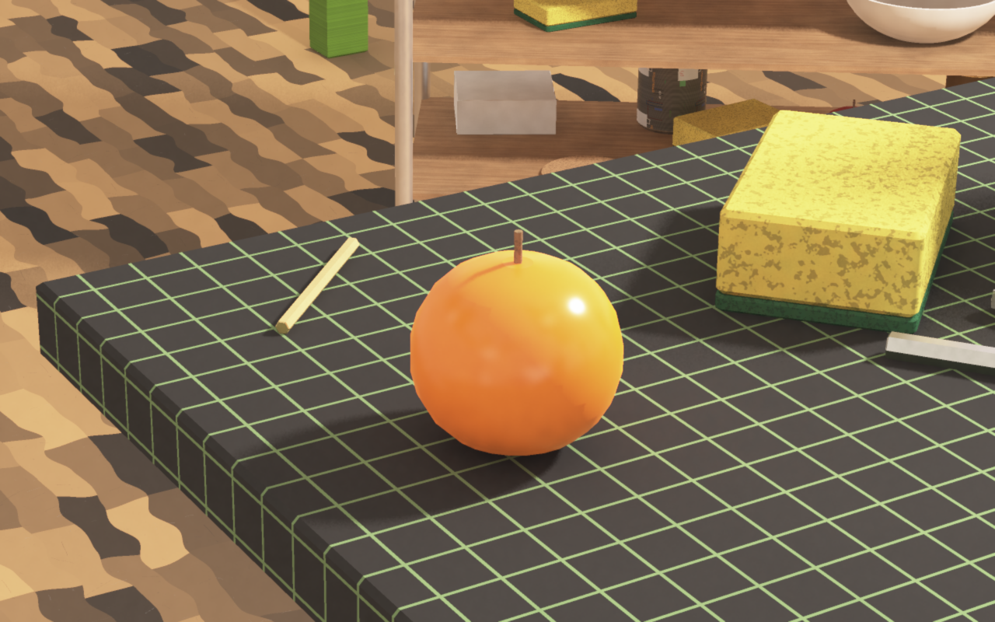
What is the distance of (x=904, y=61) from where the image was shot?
98.11 inches

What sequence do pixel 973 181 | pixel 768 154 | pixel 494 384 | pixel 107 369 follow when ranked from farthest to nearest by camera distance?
pixel 973 181 → pixel 768 154 → pixel 107 369 → pixel 494 384

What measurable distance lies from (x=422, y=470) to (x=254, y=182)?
263.7 centimetres

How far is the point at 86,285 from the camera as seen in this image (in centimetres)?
88.4

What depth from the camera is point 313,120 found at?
3.591 meters

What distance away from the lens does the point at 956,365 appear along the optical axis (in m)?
0.830

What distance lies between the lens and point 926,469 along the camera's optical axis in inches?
30.25

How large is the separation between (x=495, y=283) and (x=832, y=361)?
0.475ft

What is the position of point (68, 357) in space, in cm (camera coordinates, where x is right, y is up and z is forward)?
(-14.8, -1.6, 87.5)

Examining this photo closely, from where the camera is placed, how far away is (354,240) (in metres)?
0.913

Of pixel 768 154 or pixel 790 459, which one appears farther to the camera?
pixel 768 154

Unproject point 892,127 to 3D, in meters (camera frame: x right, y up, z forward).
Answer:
(0.145, 0.067, 0.932)

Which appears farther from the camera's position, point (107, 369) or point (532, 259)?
point (107, 369)

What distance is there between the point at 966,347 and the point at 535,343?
169 millimetres

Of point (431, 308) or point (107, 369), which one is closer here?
point (431, 308)

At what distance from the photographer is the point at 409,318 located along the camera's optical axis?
863 millimetres

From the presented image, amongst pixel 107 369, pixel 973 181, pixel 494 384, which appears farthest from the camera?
pixel 973 181

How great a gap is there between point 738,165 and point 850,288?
15.3 centimetres

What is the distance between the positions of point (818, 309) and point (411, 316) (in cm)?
13.8

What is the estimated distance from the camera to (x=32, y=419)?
2.738 metres

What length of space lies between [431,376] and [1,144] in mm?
2830

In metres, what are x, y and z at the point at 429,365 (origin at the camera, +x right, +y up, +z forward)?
(-0.020, -0.016, 0.751)

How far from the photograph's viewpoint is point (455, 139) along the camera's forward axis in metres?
2.690
